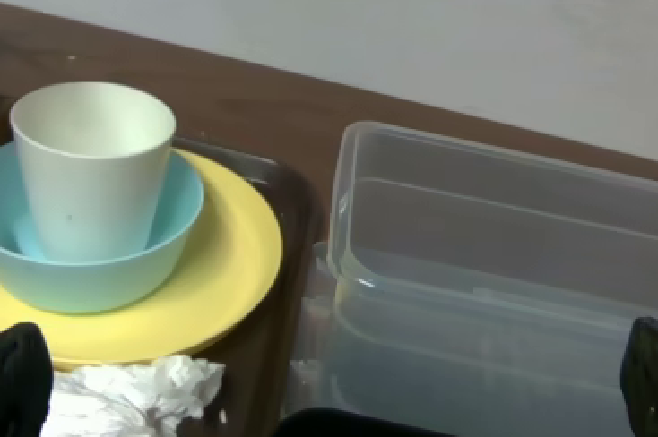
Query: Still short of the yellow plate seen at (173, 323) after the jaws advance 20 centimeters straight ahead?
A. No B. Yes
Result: A.
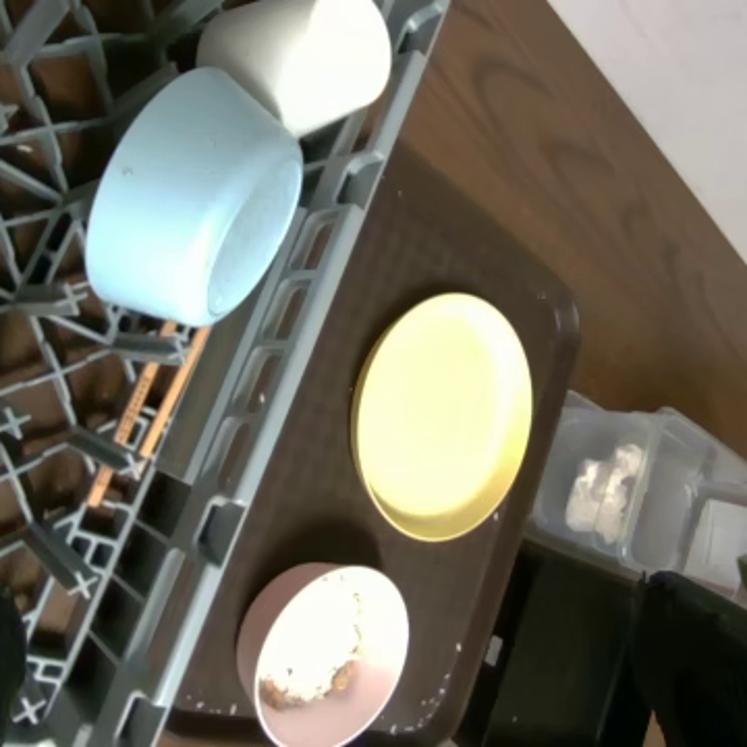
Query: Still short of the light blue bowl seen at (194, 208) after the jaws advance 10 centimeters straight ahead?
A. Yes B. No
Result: A.
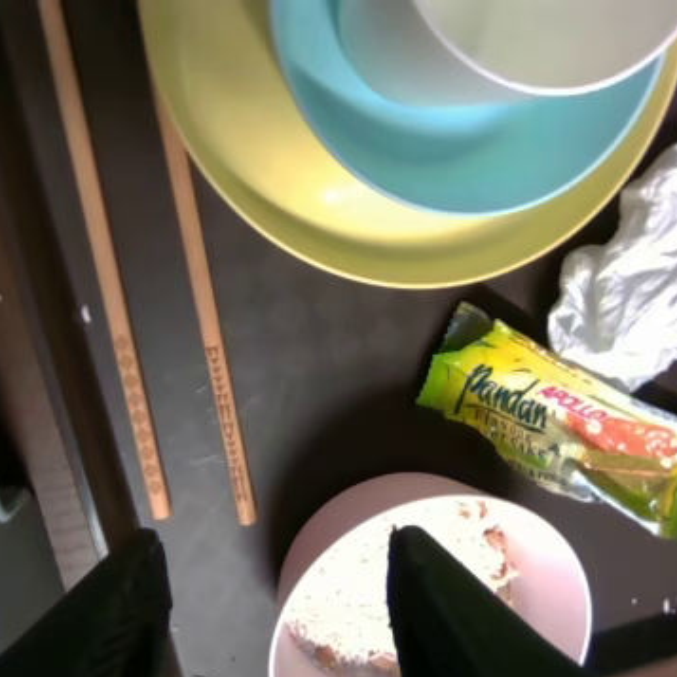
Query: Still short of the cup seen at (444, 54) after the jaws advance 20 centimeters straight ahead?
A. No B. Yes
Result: A.
